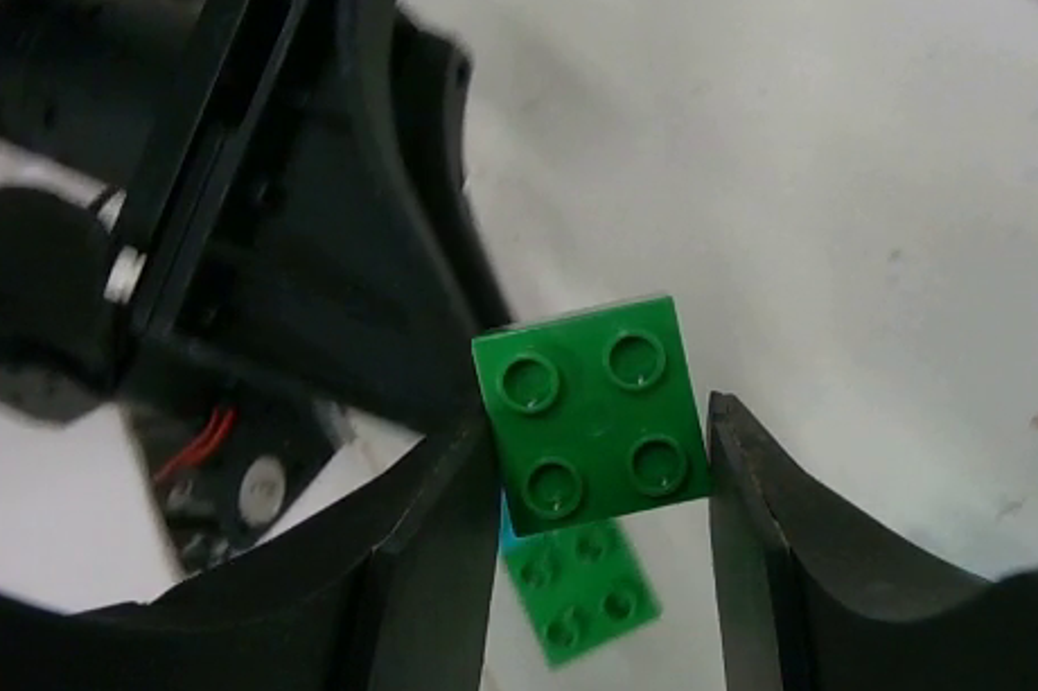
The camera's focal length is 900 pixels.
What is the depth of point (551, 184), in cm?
38.6
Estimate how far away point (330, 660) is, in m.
0.065
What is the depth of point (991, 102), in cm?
29.7
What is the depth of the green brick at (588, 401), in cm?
13.7
